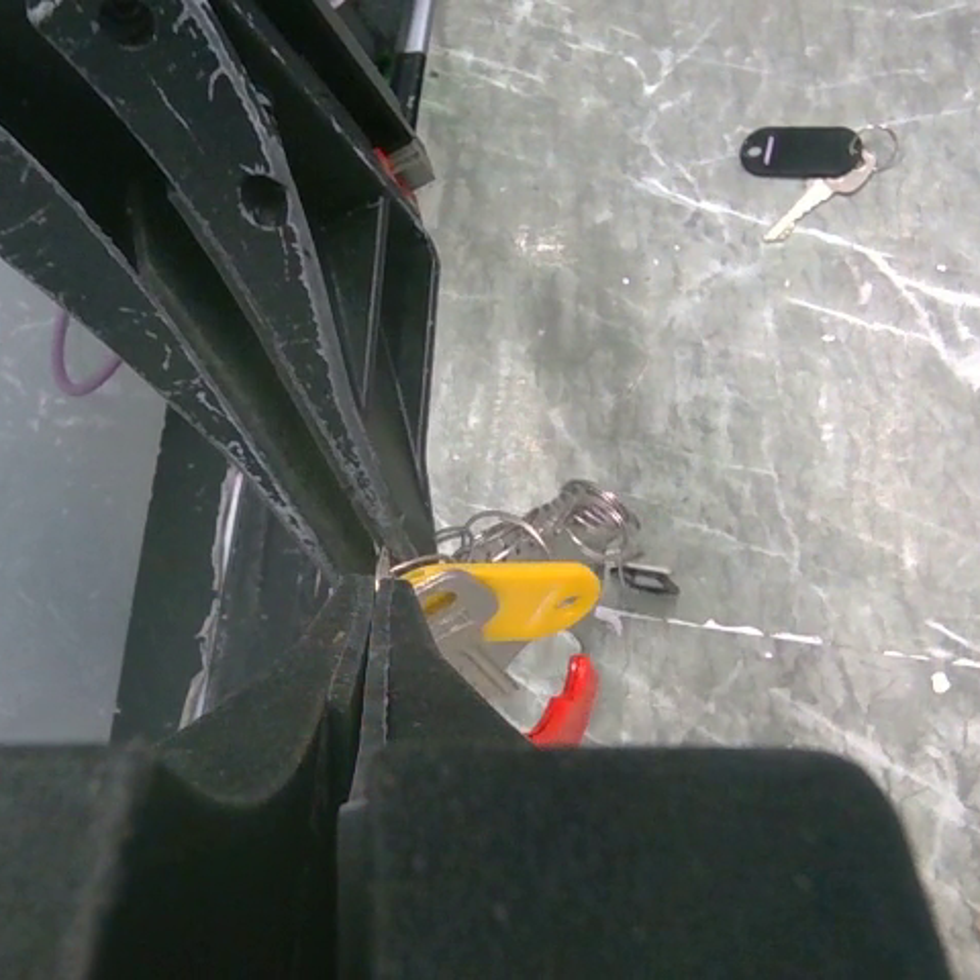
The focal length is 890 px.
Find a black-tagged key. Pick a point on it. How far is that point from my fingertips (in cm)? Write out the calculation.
Where the fingertips would meet: pixel (375, 597), depth ≈ 14.9 cm
Black-tagged key: pixel (787, 152), depth ≈ 38.5 cm
Ahead = object depth - fingertip depth = 38.5 - 14.9 = 23.6 cm
Right of the fingertips ≈ 17.1 cm
Down from the fingertips ≈ -16.4 cm
Total distance = √(ahead² + right² + down²) = √(23.6² + 17.1² + (-16.4)²) = 33.4 cm
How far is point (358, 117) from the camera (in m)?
0.187
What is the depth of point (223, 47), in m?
0.132
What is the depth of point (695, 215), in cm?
39.7
